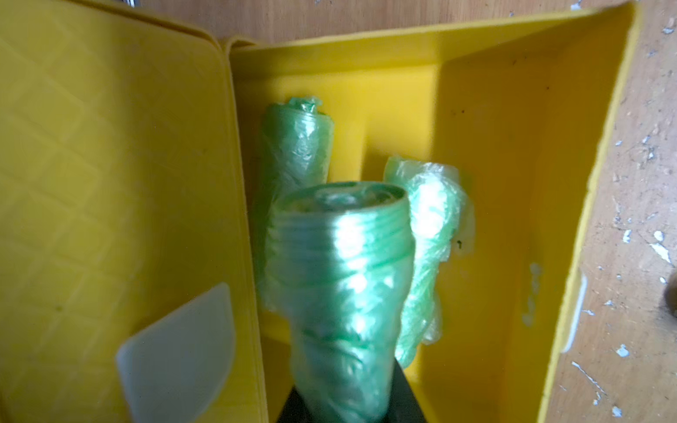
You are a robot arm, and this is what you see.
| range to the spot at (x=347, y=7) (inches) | 8.7 |
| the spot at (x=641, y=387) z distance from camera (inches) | 8.1 |
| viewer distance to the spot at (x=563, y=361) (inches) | 8.8 |
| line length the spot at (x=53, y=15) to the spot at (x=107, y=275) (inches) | 2.5 |
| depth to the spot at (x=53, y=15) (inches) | 2.8 |
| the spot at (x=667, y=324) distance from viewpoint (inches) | 7.5 |
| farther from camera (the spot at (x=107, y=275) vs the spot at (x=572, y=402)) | spot at (x=572, y=402) |
